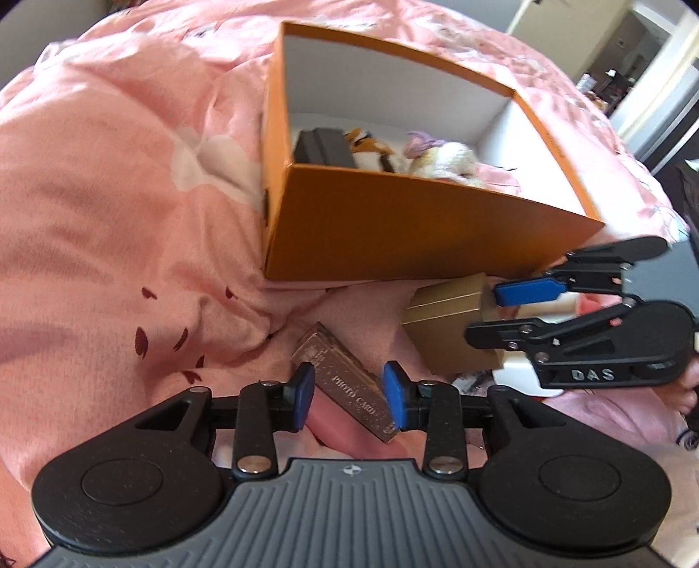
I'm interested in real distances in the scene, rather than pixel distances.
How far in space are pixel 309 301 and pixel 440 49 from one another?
690mm

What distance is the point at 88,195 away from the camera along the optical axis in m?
0.13

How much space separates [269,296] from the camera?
0.24 meters

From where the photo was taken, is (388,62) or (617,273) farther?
(388,62)

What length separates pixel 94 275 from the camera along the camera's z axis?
0.422ft

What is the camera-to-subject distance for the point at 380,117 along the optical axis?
0.35 m

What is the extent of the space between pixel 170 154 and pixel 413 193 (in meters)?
0.20

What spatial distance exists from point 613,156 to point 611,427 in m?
0.39

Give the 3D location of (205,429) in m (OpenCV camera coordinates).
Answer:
(-0.039, 0.037, 0.076)

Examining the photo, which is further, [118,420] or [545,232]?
[545,232]

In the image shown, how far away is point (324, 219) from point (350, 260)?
0.05 m

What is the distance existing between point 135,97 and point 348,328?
0.994ft

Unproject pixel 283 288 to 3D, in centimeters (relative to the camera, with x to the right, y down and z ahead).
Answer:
(-5.1, -0.3, 24.5)

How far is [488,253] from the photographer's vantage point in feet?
0.85

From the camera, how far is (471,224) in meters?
0.21

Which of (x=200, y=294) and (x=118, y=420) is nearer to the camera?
(x=118, y=420)

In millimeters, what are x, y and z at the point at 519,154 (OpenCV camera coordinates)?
(208, -170, 337)

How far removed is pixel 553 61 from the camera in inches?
63.64

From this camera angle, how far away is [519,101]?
320 mm

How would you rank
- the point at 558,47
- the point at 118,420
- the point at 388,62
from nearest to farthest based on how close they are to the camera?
1. the point at 118,420
2. the point at 388,62
3. the point at 558,47

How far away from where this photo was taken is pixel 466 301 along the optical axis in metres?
0.21

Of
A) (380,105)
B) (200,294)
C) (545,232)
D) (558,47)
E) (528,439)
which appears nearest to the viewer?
(528,439)

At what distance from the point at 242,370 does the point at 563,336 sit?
20.6 cm
